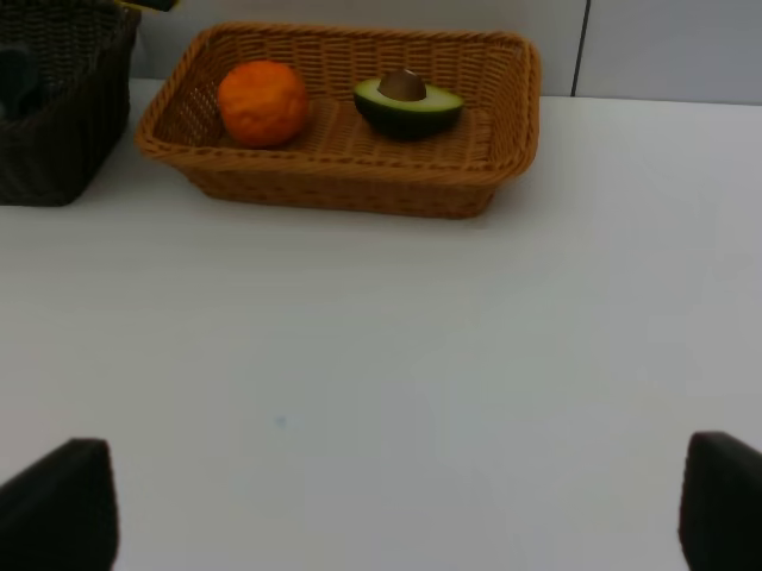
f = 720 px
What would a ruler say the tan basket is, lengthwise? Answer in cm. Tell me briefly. Judging from the image, the tan basket is about 29.4 centimetres long.
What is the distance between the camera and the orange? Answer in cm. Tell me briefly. The orange appears at a camera distance of 56.3 centimetres.
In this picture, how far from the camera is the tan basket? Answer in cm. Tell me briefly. The distance from the camera to the tan basket is 49.7 centimetres.
